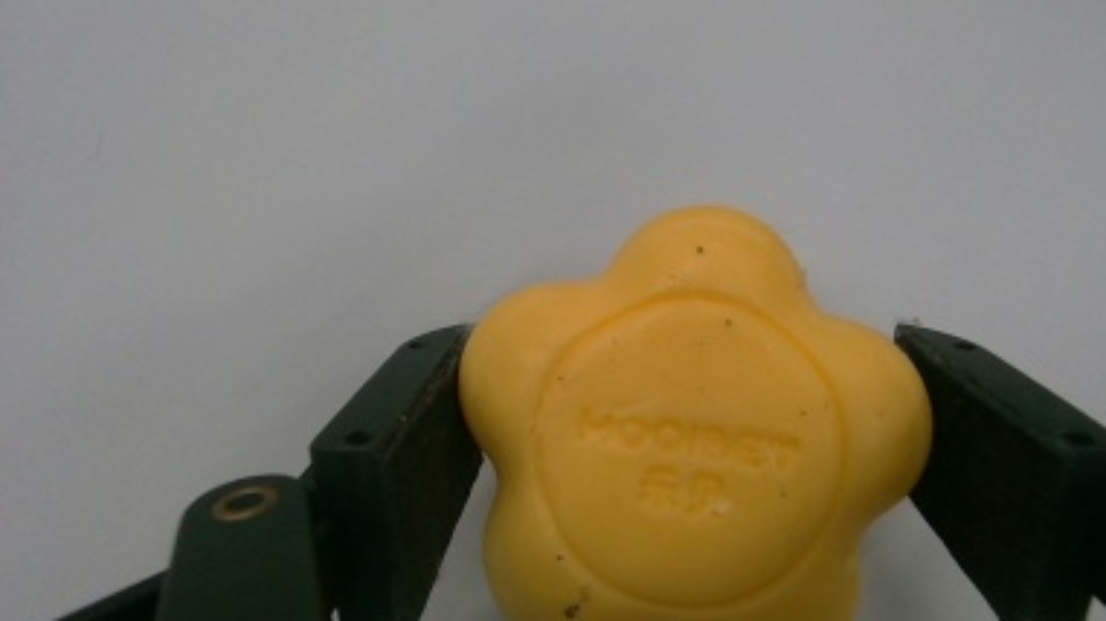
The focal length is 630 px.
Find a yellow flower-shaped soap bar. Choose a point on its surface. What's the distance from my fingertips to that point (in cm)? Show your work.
Where the fingertips would meet: pixel (669, 373), depth ≈ 11.4 cm
Yellow flower-shaped soap bar: pixel (698, 419), depth ≈ 7.1 cm
Forward = object depth − fingertip depth = 7.1 − 11.4 = -4.3 cm
Right of the fingertips ≈ 0.0 cm
Down from the fingertips ≈ 0.2 cm
Straight-line distance = √(forward² + right² + down²) = √((-4.3)² + 0.0² + 0.2²) = 4.3 cm
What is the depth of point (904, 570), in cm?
11.2
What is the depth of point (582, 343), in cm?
7.4
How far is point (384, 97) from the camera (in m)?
0.160
